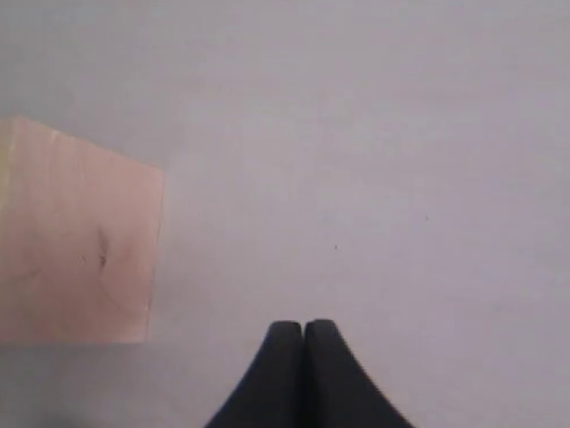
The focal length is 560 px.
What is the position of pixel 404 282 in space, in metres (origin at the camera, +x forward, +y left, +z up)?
(0.206, -0.044, -0.025)

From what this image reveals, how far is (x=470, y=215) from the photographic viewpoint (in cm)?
19.8

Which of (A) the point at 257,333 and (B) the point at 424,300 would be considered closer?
(B) the point at 424,300

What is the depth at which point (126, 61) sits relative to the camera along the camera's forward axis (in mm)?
299

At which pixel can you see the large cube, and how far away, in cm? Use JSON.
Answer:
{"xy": [62, 234], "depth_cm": 22.2}

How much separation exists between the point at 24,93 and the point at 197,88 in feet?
0.416

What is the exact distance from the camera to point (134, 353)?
262 millimetres

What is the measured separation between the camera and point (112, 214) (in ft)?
0.811

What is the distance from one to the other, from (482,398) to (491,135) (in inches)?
3.53

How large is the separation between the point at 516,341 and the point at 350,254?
6.6 centimetres

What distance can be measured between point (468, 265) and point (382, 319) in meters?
0.037

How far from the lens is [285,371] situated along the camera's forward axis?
0.094 m

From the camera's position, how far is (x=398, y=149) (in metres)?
0.216

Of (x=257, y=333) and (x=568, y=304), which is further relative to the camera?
(x=257, y=333)

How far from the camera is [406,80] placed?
0.719ft

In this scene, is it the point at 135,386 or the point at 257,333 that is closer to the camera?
the point at 257,333

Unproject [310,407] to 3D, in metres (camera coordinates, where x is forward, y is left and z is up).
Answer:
(0.098, -0.004, -0.033)

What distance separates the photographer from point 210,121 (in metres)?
0.265
